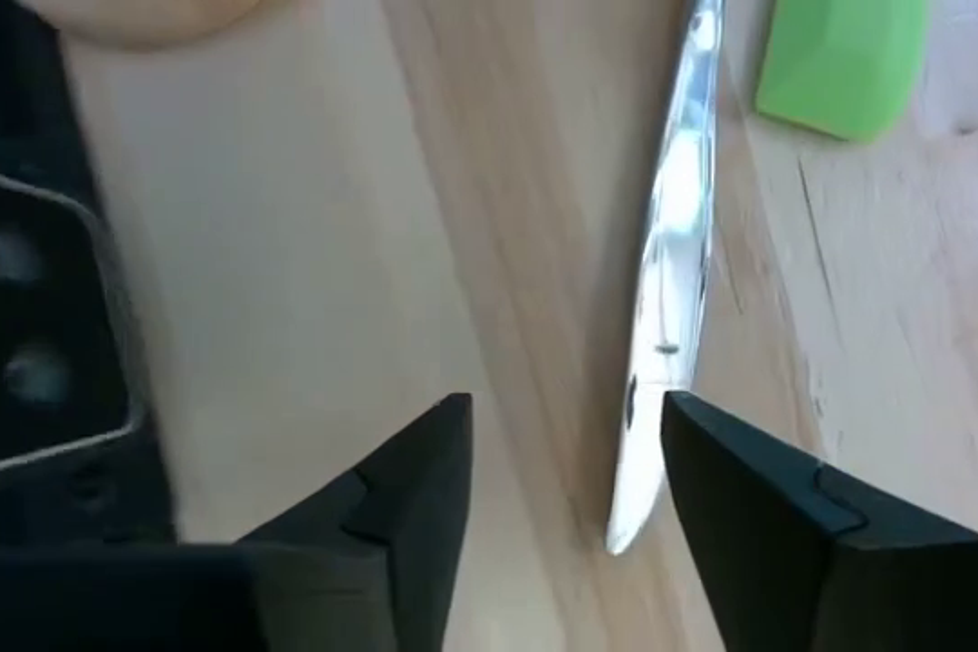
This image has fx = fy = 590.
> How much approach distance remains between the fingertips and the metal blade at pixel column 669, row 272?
31mm.
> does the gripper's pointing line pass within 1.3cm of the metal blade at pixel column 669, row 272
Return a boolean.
False
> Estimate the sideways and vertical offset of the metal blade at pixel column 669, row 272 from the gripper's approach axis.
Right: 21mm and up: 20mm.
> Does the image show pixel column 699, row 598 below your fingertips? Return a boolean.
True.
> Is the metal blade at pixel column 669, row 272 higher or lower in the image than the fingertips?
Higher.
